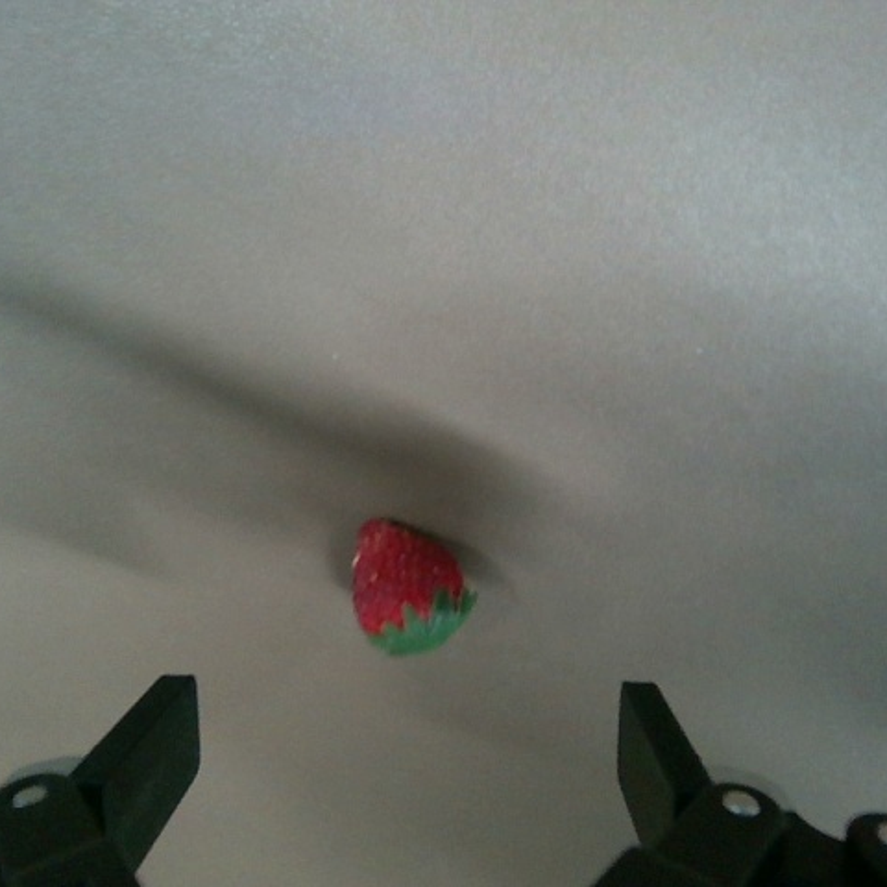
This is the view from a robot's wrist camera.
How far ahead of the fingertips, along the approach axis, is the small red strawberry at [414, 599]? 0.8 inches
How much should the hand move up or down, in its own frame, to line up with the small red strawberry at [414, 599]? 0.9 inches up
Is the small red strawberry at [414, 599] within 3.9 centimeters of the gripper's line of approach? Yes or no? yes
